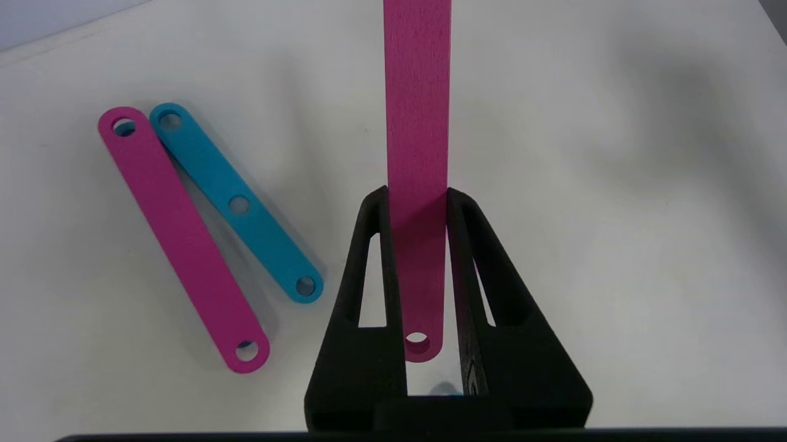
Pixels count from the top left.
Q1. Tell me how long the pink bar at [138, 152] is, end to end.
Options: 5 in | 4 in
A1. 5 in

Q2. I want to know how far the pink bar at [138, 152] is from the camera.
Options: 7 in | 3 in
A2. 7 in

